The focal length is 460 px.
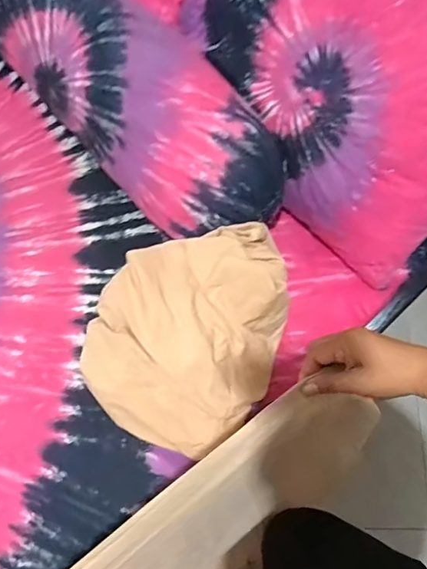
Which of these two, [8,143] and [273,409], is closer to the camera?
[273,409]

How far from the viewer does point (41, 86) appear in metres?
0.977

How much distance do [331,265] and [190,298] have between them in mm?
321

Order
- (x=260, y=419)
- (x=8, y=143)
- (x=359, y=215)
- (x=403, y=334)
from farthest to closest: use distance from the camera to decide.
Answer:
(x=403, y=334)
(x=8, y=143)
(x=359, y=215)
(x=260, y=419)

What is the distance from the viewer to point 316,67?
80.0cm

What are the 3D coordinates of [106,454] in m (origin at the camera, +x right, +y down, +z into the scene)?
(-0.176, 0.282, 0.734)

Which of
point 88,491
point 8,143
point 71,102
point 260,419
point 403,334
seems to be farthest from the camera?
point 403,334

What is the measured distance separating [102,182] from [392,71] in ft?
1.812

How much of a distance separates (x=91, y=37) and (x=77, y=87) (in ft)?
0.264

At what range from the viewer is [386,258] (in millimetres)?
845

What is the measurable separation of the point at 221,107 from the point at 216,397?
0.461 m

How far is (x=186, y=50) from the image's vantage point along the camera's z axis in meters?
0.832

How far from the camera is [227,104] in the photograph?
0.787m

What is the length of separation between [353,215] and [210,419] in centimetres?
43.2

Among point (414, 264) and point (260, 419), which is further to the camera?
point (414, 264)

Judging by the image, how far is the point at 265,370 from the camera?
2.544 feet

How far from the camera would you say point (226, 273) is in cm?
73.1

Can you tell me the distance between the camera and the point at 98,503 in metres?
0.698

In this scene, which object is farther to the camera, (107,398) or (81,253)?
(81,253)

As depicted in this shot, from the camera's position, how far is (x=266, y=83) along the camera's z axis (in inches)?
33.33

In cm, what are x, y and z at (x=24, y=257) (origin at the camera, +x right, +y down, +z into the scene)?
(-35.3, -4.4, 89.9)

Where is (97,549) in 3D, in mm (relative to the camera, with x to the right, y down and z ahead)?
(-103, 237, 387)

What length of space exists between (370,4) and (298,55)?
0.123 metres
